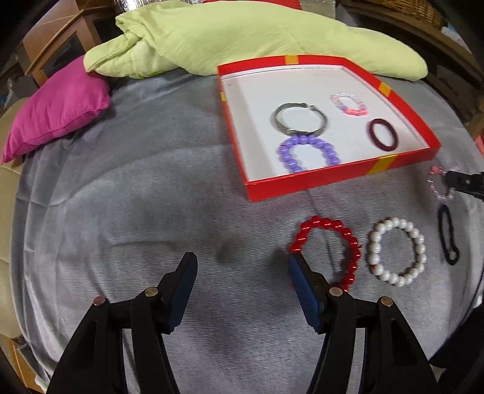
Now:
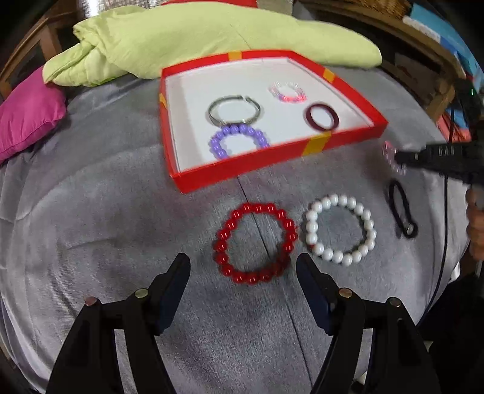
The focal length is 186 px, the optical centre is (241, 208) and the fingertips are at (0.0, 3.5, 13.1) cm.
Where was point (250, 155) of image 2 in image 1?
[323, 171]
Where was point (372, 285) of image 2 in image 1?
[416, 306]
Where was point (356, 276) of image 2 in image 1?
[404, 297]
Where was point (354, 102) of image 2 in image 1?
[409, 120]
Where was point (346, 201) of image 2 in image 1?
[405, 224]
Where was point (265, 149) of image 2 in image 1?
[337, 166]
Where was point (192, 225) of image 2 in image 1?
[261, 235]
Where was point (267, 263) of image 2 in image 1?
[332, 280]
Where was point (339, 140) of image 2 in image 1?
[401, 161]
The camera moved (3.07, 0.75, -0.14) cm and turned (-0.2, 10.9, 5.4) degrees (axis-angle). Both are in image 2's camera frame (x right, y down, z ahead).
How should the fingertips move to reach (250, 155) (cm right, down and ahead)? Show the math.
Same point in image 1: (323, 171)
Lens distortion: too large to triangulate
Depth by eye ~ 14.9 cm
Right of the camera = (x - centre x) * depth / focal length = (250 - 241) * 14.9 / 186 = 0.7 cm
Down from the camera = (y - centre y) * depth / focal length = (155 - 208) * 14.9 / 186 = -4.2 cm
Offset = (right, down, depth) - fingertips = (0.7, -4.2, 14.9) - (0.0, 3.5, 13.1) = (0.7, -7.7, 1.8) cm
If I closed now, would that point be between the fingertips? no
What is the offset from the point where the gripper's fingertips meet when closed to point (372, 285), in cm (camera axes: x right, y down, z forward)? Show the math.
Same point in image 1: (416, 306)
Lens distortion: too large to triangulate
Depth by eye ~ 12.1 cm
Right of the camera ~ 11.3 cm
Down from the camera ~ 6.6 cm
Offset = (right, down, depth) - fingertips = (11.3, 6.6, 12.1) - (0.0, 3.5, 13.1) = (11.3, 3.1, -1.0) cm
If I closed now, would that point be between the fingertips? no
